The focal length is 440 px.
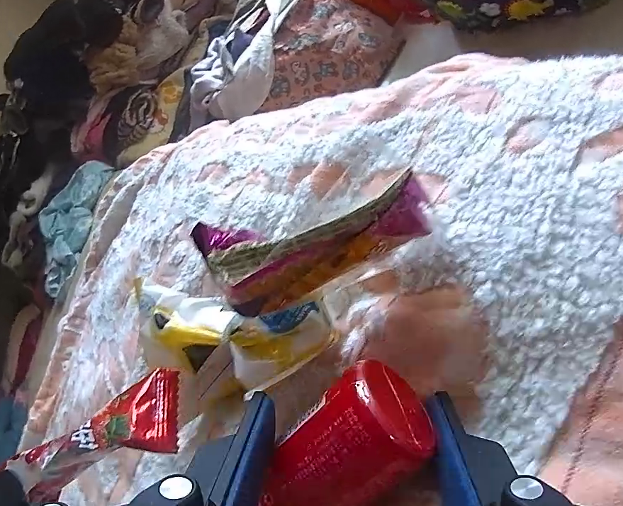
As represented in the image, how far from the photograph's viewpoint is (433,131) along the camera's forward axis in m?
0.159

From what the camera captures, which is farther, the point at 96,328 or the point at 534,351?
the point at 96,328

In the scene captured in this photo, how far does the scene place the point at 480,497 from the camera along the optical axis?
0.068m

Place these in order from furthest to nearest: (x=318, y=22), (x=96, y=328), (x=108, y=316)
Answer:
(x=318, y=22), (x=96, y=328), (x=108, y=316)

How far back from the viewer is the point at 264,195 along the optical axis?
8.73 inches

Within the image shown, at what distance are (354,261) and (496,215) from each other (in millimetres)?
44

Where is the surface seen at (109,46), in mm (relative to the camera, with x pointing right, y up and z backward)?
(-720, 739, -1293)

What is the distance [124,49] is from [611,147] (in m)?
1.590

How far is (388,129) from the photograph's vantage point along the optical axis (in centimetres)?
17.8

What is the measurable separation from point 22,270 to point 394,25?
5.006 ft

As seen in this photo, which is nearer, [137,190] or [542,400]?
[542,400]

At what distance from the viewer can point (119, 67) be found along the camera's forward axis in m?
1.333

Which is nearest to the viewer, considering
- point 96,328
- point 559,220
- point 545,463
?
point 545,463

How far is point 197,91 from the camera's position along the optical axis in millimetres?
1202

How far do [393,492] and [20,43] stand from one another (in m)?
1.932

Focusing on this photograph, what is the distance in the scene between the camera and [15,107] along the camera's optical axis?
1.339 metres

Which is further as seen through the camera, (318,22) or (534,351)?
(318,22)

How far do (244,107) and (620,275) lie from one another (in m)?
1.183

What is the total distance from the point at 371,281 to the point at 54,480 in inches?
5.51

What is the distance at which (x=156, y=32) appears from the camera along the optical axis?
4.408 feet

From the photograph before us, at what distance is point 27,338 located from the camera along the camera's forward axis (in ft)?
5.068

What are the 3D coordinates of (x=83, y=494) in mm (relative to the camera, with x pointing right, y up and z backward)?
(-195, -190, -282)

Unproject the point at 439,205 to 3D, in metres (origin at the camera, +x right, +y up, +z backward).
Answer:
(0.041, 0.016, -0.137)
